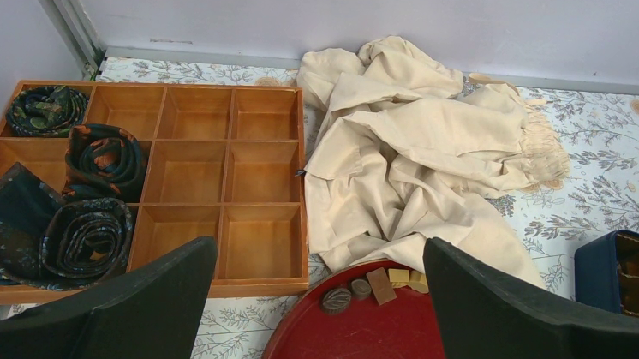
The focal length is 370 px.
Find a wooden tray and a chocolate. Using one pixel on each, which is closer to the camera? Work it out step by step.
Wooden tray: pixel (196, 193), depth ≈ 44.0 cm
Chocolate: pixel (337, 299), depth ≈ 38.4 cm
Depths: 38.4 < 44.0
Closer to the camera: chocolate
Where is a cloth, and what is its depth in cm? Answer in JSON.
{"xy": [47, 109], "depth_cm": 39.1}
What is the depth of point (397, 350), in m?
0.378
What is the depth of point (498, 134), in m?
0.473
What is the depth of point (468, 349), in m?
0.105
